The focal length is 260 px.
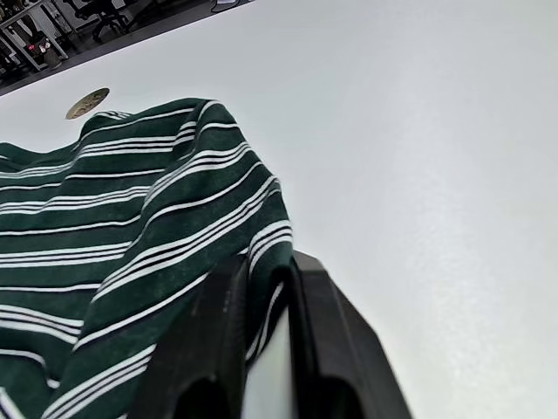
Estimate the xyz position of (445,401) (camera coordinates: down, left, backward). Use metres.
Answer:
(0.049, -0.047, -0.074)

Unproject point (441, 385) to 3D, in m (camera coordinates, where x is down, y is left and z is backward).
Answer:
(0.046, -0.048, -0.077)

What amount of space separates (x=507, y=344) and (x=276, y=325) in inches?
2.74

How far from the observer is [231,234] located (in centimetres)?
11.2

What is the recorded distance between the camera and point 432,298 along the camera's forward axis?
0.091 meters

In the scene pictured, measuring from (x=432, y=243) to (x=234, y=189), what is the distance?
8.7 centimetres

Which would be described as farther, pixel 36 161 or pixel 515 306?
pixel 36 161

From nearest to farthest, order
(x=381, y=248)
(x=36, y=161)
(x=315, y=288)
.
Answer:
(x=315, y=288) → (x=381, y=248) → (x=36, y=161)

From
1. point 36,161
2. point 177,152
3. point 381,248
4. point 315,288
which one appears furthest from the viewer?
point 36,161

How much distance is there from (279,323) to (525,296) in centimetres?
8.0

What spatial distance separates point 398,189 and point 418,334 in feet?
0.201

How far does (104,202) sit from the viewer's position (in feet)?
0.496

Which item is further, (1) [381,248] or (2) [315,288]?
(1) [381,248]

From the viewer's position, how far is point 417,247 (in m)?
0.102

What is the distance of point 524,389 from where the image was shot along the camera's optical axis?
0.234ft

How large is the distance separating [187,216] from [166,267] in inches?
0.99

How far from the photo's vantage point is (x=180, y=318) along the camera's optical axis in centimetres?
6.6

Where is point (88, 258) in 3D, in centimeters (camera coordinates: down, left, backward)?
(1.5, 9.2, -12.9)

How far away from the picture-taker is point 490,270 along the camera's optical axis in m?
0.092

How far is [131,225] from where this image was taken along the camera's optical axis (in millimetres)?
137

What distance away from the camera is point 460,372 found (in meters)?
0.077

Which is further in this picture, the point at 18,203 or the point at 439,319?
the point at 18,203
